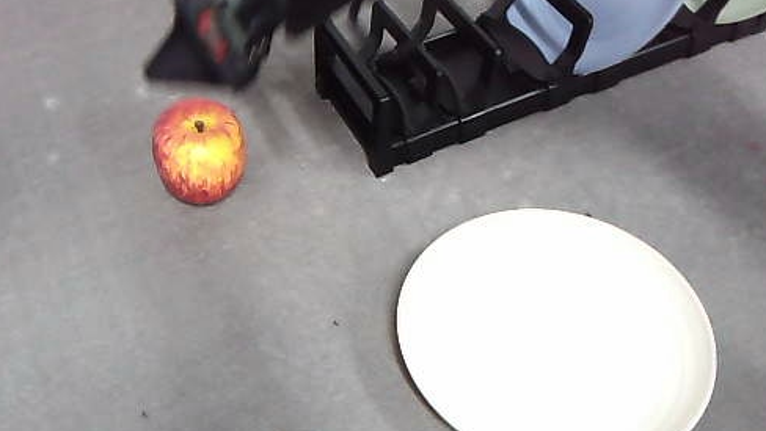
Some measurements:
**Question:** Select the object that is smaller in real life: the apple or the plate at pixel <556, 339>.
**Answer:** the apple

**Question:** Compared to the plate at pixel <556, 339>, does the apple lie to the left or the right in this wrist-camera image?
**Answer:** left

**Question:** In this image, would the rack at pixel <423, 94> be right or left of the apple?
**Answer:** right

